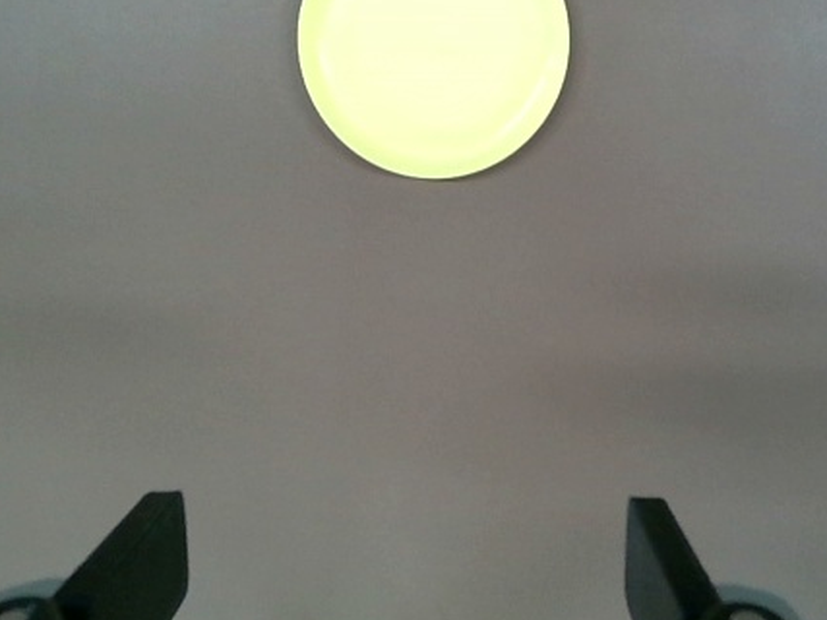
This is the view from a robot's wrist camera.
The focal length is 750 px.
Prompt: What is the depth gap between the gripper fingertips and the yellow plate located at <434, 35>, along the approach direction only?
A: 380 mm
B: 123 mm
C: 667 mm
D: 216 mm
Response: A

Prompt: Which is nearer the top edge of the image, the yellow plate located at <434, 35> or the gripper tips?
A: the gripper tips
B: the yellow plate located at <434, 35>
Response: B

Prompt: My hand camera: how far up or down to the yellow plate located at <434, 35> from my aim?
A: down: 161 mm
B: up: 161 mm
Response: B

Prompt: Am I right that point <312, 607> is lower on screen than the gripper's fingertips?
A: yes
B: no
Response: A

